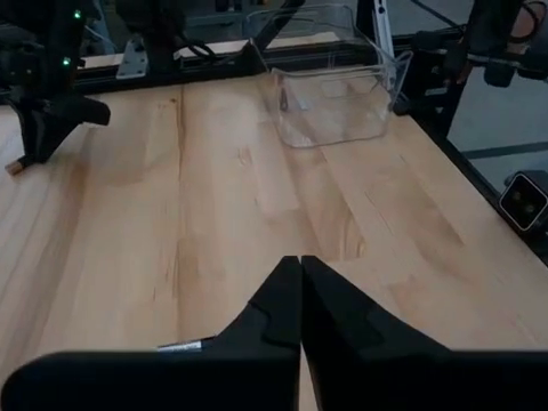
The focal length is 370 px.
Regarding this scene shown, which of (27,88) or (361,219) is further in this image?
(27,88)

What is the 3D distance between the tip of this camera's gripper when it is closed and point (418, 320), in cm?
23.9

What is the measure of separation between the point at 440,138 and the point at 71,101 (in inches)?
18.59

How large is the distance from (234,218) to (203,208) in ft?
0.133

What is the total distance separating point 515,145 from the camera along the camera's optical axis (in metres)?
1.932

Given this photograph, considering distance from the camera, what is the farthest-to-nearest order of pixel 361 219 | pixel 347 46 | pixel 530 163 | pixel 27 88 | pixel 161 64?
pixel 530 163 → pixel 347 46 → pixel 161 64 → pixel 27 88 → pixel 361 219

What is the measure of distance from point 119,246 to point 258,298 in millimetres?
339

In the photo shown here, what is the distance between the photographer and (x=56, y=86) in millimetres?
434

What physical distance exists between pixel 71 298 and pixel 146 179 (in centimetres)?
17.4

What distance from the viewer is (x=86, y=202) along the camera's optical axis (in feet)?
1.401

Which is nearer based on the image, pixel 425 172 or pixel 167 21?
pixel 425 172

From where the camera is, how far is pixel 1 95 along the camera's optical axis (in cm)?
61.4

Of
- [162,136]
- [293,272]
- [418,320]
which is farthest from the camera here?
[162,136]

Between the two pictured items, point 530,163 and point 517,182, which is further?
point 530,163

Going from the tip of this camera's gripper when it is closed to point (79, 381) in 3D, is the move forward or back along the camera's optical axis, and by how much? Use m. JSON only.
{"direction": "back", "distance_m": 0.076}

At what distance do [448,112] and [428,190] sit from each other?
38.7cm

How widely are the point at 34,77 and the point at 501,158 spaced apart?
2.007 m

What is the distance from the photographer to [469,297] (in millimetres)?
322

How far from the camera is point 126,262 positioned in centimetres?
35.9

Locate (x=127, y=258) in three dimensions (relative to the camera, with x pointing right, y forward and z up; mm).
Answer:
(-147, 363, -53)

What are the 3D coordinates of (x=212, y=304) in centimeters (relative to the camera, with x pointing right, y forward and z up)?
(-5.4, 32.3, -8.7)

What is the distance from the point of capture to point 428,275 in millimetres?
340

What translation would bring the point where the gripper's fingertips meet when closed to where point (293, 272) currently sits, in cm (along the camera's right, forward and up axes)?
(-0.2, -1.8, 0.4)

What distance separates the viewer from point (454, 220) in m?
0.390

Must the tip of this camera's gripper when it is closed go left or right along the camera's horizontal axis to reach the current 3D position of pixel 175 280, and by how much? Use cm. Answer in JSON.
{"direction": "left", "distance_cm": 9.9}

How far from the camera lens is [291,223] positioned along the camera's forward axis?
15.53 inches

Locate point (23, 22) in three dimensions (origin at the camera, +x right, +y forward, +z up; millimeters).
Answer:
(-276, 396, 202)
